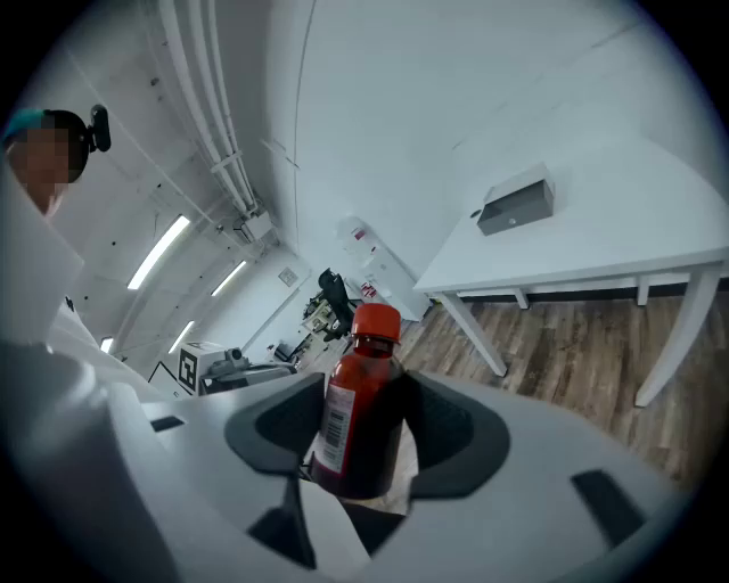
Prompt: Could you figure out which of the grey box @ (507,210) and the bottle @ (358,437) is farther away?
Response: The grey box.

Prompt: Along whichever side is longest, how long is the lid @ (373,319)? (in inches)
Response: 1.0in.

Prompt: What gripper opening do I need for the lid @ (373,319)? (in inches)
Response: 0.7in.

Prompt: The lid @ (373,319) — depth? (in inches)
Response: 3.8in.

